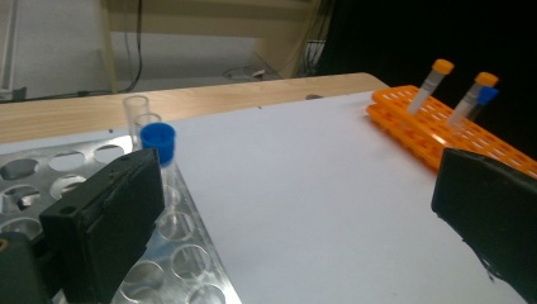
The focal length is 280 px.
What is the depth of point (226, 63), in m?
2.050
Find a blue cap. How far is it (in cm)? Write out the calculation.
Position in the image: (157, 133)
Opposite edges: (142, 144), (174, 144)
Size in the image = 174 - 142 = 32 px
Real size ≈ 1.4 cm
Depth = focal length · real size / size in the image = 280 · 1.4 / 32 = 12.2 cm
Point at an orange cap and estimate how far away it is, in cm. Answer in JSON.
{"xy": [442, 66], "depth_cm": 35.5}
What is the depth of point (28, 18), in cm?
189.5
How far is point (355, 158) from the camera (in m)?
0.372
